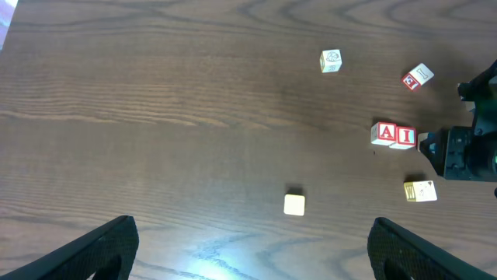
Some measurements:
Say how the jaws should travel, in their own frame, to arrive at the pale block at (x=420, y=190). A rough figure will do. In the end effector's own frame, reaching the pale block at (x=420, y=190) takes a move of 26 cm to the right, 16 cm down and 24 cm forward.
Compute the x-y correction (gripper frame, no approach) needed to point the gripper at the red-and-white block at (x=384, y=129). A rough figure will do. Go 22 cm to the right and 9 cm down.
